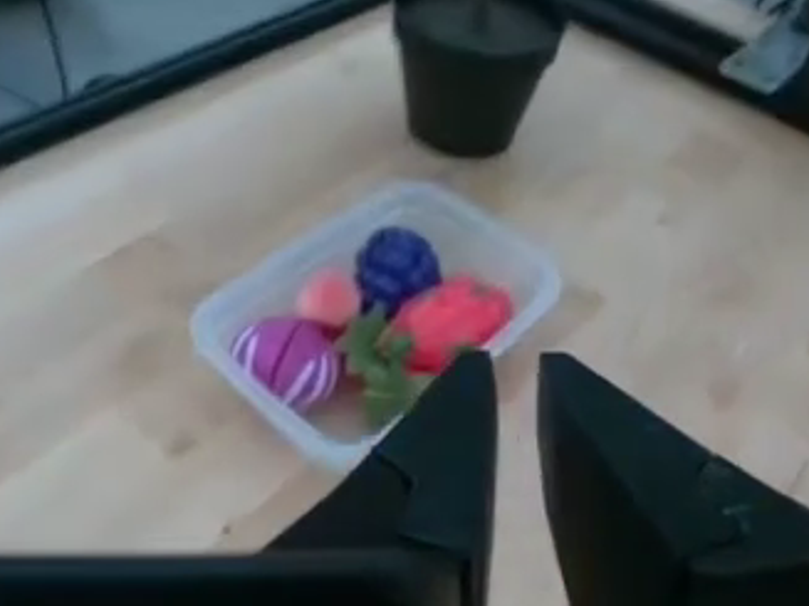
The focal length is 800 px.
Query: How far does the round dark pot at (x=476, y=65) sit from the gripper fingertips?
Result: It's 433 millimetres.
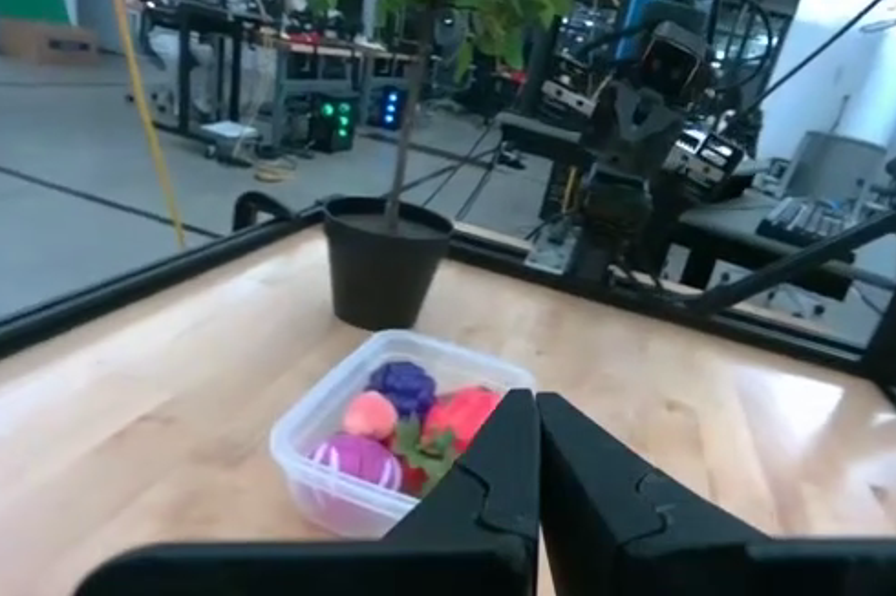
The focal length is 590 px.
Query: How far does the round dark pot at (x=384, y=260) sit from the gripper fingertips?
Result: It's 420 millimetres.
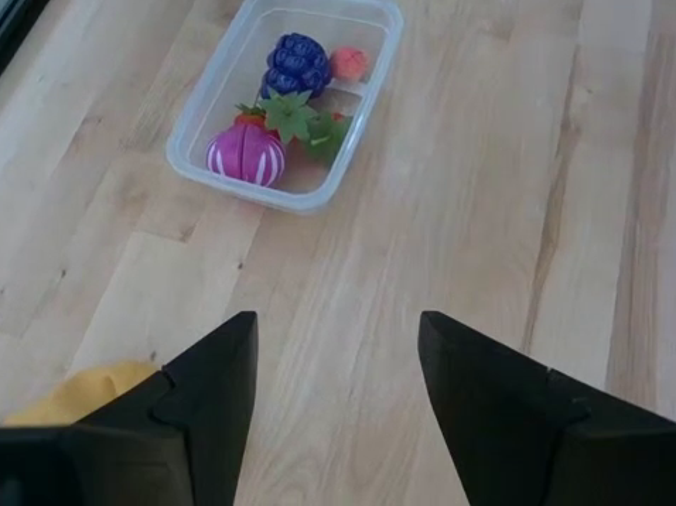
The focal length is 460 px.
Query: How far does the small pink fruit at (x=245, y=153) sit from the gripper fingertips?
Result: It's 212 millimetres.
